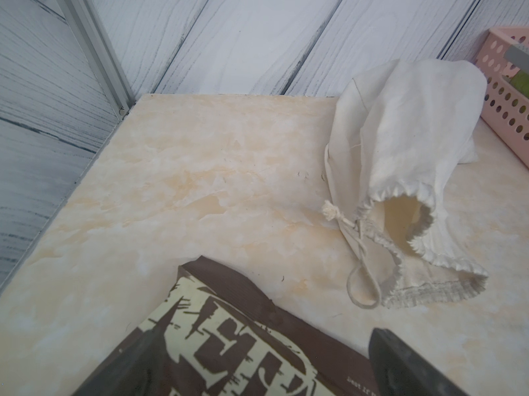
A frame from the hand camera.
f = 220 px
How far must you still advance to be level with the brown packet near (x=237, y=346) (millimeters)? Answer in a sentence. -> The approach-axis offset between the TCP and the brown packet near (x=237, y=346) is 14 millimeters.
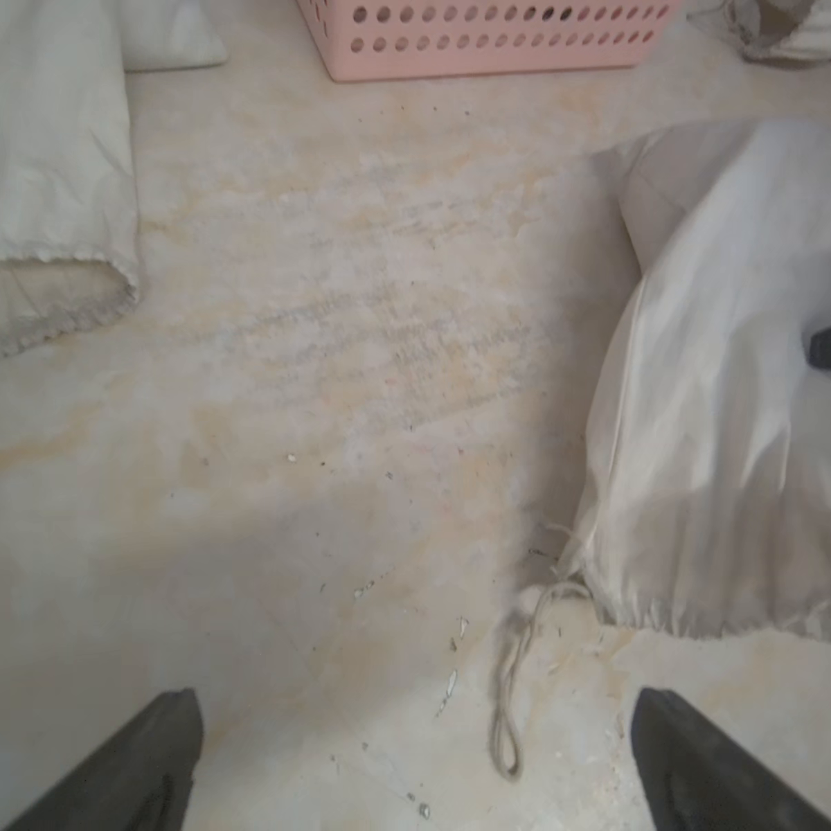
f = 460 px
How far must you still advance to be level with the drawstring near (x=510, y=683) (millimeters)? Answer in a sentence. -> The approach-axis offset between the TCP and the drawstring near (x=510, y=683) is 67 millimeters.
